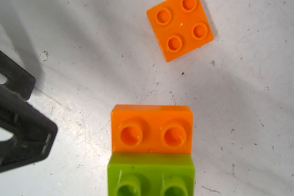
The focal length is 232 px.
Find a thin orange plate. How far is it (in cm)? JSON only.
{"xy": [151, 128], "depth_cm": 8.9}
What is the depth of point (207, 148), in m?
0.158
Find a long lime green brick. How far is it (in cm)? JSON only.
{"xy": [151, 190], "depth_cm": 8.2}
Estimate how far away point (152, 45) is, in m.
0.151
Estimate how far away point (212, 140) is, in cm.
15.8
